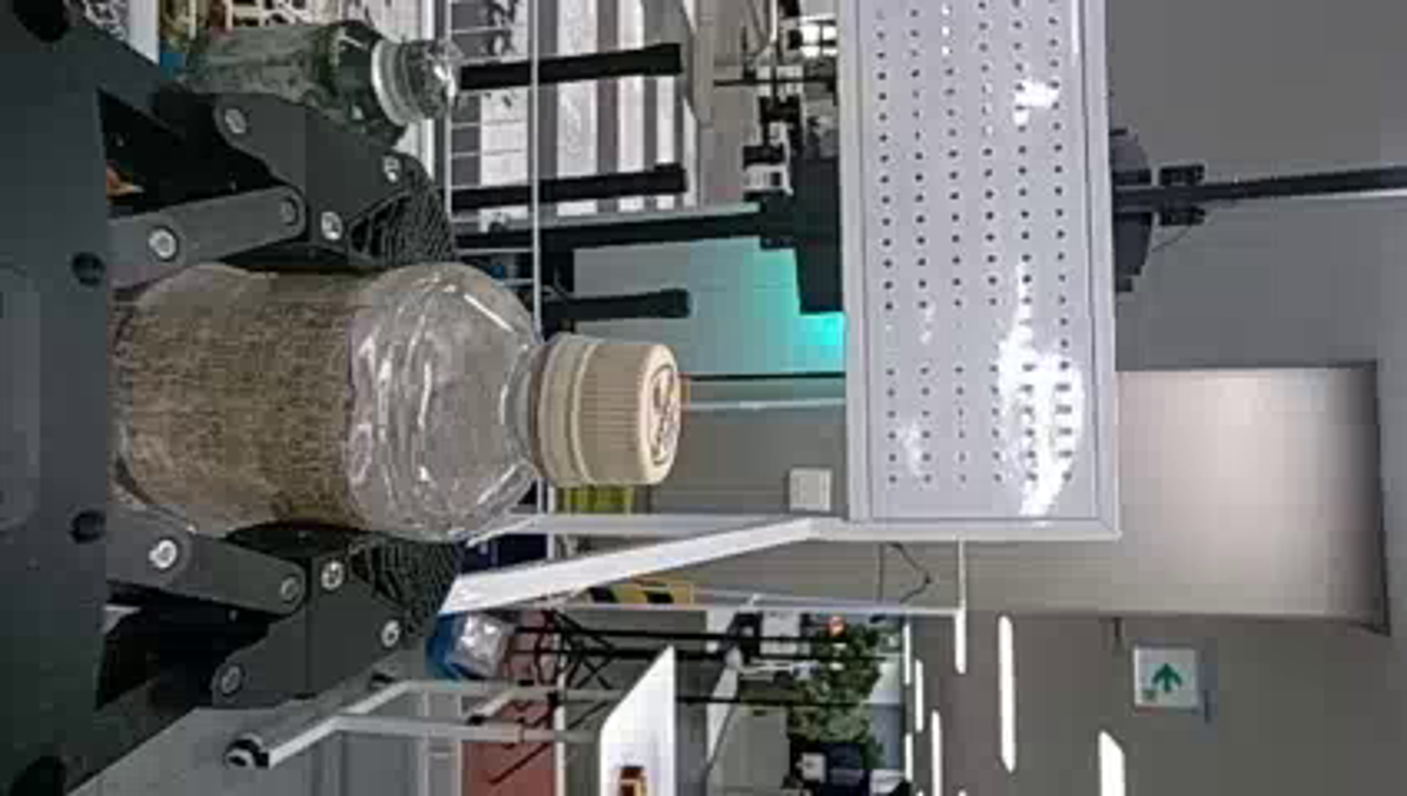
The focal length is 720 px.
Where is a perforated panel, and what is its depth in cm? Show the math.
Pixel: (970, 266)
Endpoints: (847, 263), (1110, 263)
Span in pixels = 1110 − 847 = 263 px
True span ≈ 19.1 cm
Depth = focal length × true span / span in pixels = 720 × 19.1 / 263 = 52.3 cm
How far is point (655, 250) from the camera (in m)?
2.347
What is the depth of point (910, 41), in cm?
53.9
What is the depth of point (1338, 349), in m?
2.109
